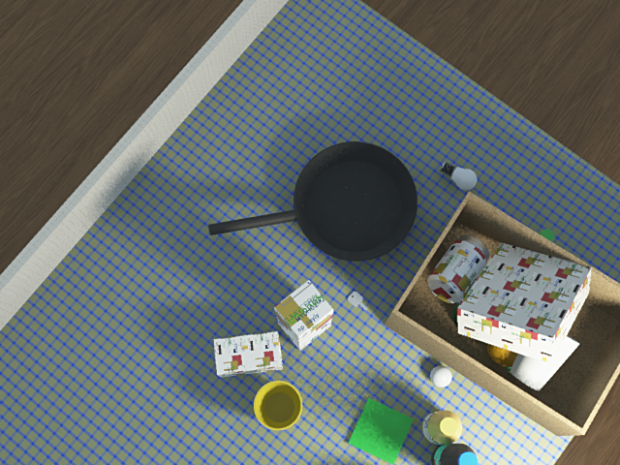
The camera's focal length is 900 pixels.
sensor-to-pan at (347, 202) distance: 1.79 meters
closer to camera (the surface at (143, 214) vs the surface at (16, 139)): the surface at (143, 214)
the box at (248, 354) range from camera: 1.65 meters
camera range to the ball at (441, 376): 1.67 meters
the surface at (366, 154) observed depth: 1.79 meters
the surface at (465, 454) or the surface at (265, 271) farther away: the surface at (265, 271)
